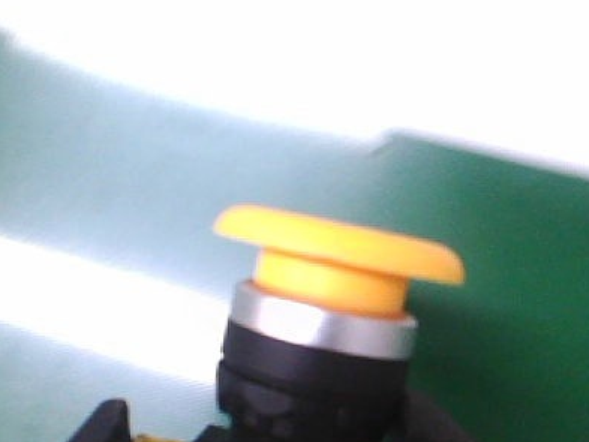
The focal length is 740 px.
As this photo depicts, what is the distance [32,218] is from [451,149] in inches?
4.41

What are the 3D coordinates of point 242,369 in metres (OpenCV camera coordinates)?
(-0.007, 0.021, 0.102)

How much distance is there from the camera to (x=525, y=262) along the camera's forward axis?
0.618 feet

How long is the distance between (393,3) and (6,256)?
0.407 feet

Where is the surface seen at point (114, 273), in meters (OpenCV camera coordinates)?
(-0.047, 0.014, 0.192)

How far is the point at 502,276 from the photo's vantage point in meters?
0.188

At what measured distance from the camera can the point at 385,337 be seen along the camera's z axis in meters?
0.101

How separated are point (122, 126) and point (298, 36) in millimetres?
54

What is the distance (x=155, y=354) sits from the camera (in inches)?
7.40

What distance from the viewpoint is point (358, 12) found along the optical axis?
0.204 m

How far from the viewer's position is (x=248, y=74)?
199mm

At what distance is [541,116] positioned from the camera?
197 millimetres

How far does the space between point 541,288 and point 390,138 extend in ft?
0.175

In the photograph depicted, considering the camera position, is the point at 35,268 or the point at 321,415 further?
the point at 35,268

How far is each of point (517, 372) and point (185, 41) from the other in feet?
0.401

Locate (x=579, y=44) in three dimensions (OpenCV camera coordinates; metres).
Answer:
(0.074, -0.046, 0.202)

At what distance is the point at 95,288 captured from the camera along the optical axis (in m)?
0.191

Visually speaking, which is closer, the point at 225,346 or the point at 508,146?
the point at 225,346

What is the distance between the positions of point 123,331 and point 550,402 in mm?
108

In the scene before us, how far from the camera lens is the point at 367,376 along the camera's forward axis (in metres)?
0.099

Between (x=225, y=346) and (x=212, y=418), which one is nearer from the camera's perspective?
(x=225, y=346)
